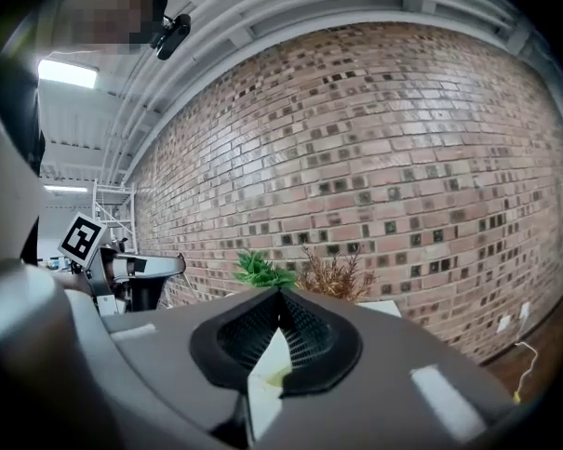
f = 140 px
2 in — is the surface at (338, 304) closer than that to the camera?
no
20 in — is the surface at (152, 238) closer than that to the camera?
no
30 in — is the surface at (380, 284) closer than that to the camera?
yes
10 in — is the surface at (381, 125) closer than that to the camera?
no
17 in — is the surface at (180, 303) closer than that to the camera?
no
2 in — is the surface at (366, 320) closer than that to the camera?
no
